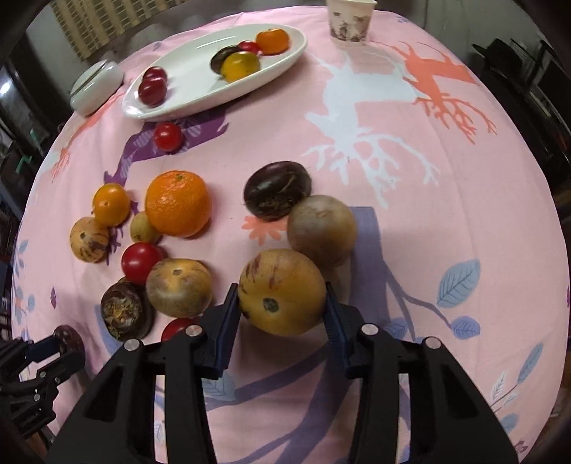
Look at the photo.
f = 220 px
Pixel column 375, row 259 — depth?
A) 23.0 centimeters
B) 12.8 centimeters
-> B)
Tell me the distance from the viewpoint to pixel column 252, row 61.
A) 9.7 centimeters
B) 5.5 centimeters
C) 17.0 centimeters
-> C)
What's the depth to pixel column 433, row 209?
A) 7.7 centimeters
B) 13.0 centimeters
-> B)
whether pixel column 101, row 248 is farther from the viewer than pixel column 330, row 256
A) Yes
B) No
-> A)
